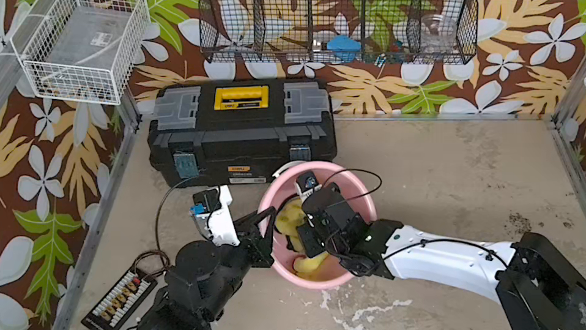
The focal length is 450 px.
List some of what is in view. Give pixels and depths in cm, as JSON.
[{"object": "black connector board with wires", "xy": [106, 318], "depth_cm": 87.0}, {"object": "blue object in black basket", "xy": [345, 47], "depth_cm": 96.3}, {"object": "black plastic toolbox", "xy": [230, 130], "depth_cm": 96.6}]
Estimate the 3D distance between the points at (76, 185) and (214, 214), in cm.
52.2
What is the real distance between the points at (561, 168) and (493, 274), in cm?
75.6
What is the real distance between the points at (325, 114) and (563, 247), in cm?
61.0
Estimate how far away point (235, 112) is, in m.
1.01
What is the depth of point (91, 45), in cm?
86.8
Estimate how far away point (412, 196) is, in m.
1.08
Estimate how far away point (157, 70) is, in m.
1.16
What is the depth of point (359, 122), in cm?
124.5
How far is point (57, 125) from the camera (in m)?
0.93
